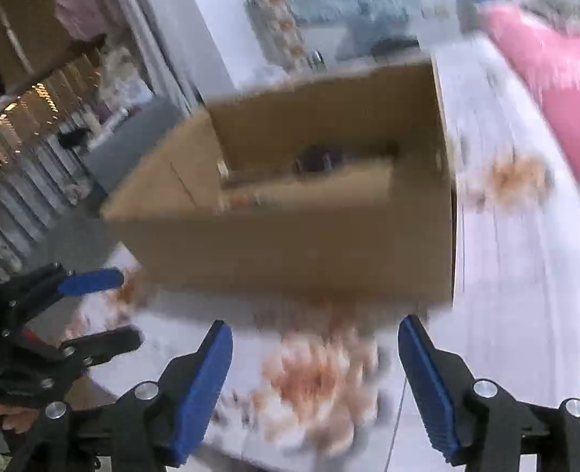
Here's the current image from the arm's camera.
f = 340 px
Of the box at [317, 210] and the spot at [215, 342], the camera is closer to the spot at [215, 342].
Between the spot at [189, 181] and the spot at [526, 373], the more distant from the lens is the spot at [189, 181].
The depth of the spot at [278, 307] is 0.285 m.
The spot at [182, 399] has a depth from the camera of 0.076 m.
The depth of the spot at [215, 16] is 1.667 m.
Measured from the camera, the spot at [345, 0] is 1.755 m away.
